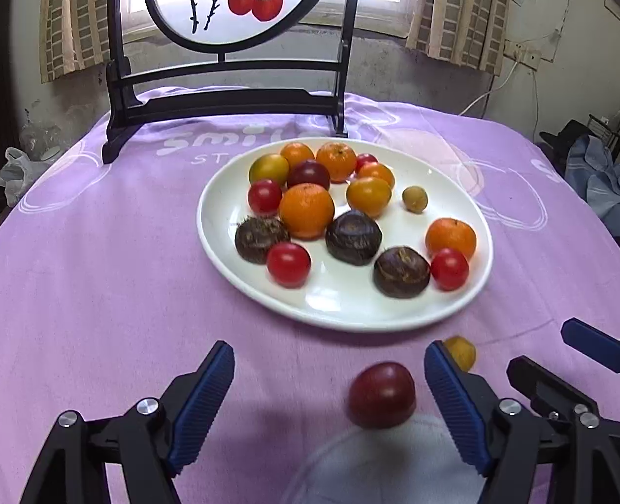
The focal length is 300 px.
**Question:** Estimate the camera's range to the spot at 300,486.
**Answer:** 128 mm

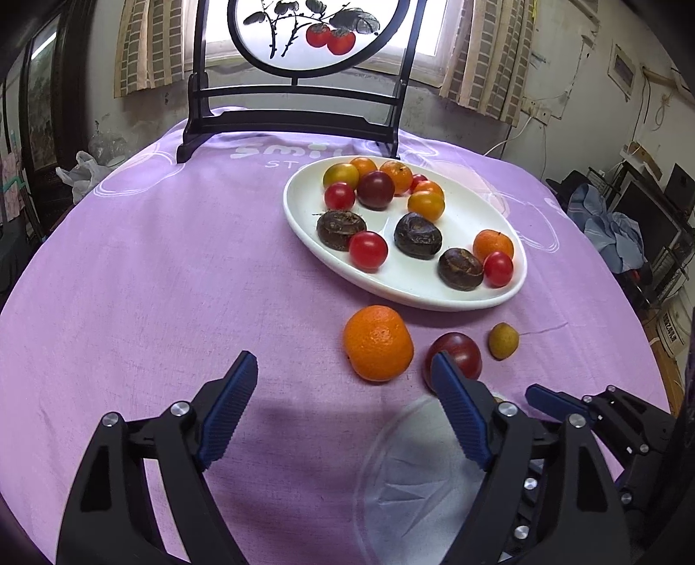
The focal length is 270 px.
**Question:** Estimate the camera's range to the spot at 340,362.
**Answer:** 165 mm

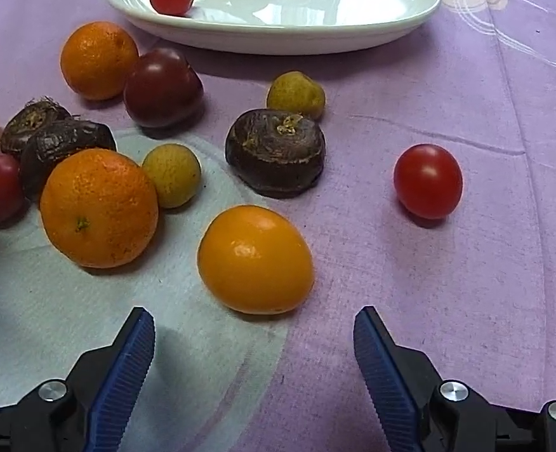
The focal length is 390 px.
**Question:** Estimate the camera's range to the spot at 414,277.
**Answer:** 142 mm

